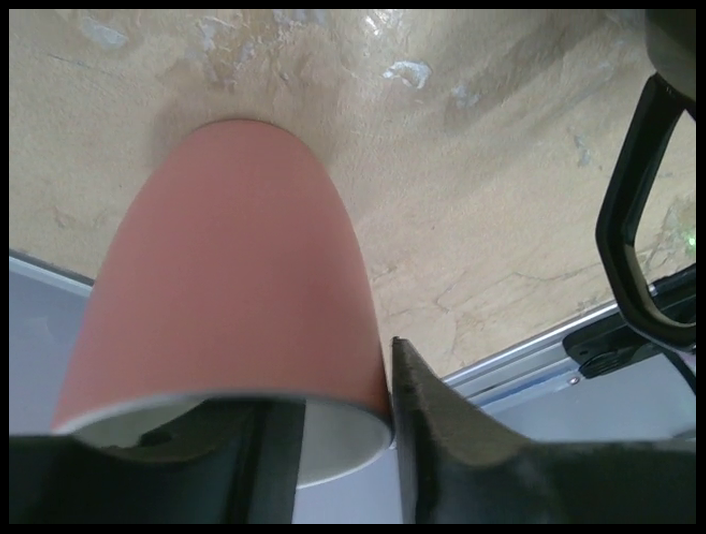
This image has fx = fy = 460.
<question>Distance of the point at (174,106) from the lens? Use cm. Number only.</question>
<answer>15.4</answer>
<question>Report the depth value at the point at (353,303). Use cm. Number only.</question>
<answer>11.9</answer>
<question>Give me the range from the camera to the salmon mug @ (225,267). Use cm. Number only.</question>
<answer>10.5</answer>
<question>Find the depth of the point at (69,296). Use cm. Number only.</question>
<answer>22.7</answer>
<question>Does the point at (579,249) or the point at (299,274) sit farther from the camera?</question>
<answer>point at (579,249)</answer>
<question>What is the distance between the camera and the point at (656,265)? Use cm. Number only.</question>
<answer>25.5</answer>
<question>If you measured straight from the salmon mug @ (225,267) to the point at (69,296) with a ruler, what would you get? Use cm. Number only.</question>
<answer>16.4</answer>
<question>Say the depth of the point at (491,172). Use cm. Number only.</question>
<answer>18.9</answer>
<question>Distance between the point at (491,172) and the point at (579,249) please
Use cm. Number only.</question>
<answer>8.3</answer>
